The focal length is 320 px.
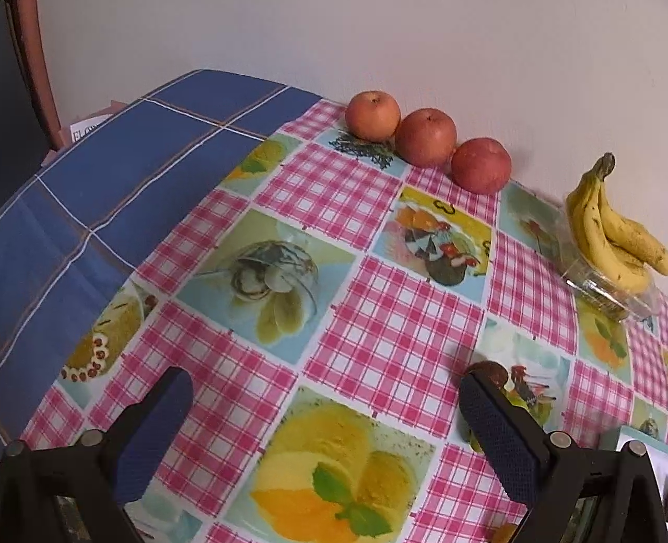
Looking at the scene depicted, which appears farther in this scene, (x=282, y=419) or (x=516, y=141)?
(x=516, y=141)

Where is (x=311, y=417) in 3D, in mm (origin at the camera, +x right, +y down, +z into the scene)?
(-16, 103, 210)

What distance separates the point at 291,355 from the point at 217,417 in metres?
0.073

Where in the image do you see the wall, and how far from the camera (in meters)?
(370, 1), 0.330 meters

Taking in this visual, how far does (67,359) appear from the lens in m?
0.193

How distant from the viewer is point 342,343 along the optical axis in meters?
0.246

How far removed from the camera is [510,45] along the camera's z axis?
0.294 metres

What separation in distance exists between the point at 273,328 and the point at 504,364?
0.675 ft

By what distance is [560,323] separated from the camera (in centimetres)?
27.9

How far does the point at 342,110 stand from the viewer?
447mm

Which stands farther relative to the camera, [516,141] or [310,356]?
[516,141]

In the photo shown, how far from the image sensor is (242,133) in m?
0.379

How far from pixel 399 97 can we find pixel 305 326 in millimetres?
367

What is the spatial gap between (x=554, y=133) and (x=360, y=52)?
0.303 meters

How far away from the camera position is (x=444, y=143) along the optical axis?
35.4 cm

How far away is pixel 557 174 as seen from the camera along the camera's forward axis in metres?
0.380

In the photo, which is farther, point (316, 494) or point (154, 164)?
point (154, 164)

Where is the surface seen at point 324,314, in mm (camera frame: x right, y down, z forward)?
(-8, 35, 257)

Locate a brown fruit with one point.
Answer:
(490, 372)
